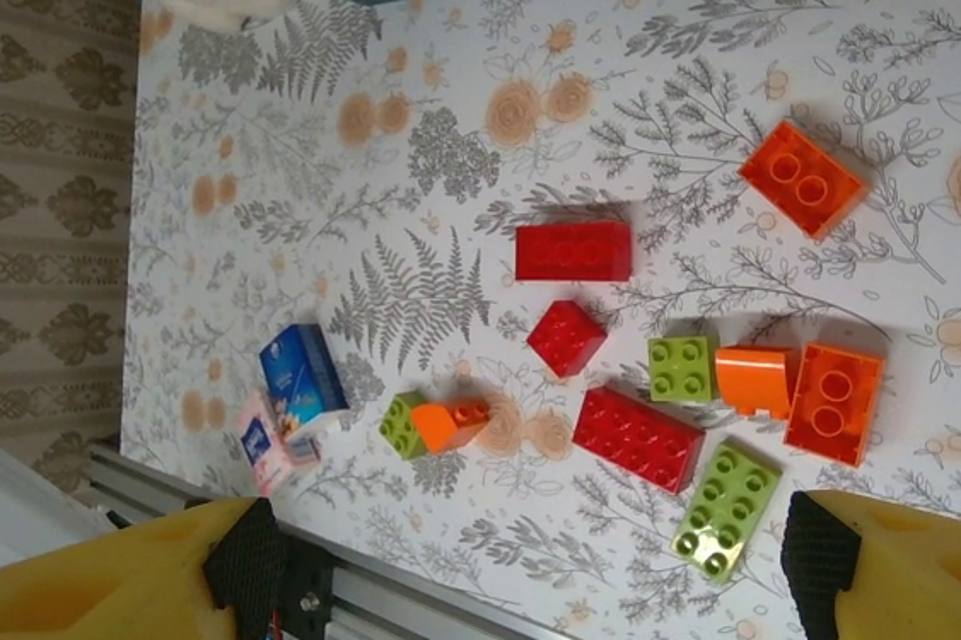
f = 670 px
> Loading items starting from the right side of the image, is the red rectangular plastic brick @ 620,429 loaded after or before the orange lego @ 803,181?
After
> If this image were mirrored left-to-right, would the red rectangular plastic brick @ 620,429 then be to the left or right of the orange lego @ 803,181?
Right
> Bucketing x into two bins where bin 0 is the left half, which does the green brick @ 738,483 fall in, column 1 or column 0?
Column 1
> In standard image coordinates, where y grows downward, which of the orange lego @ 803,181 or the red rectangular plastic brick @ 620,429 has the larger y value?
The red rectangular plastic brick
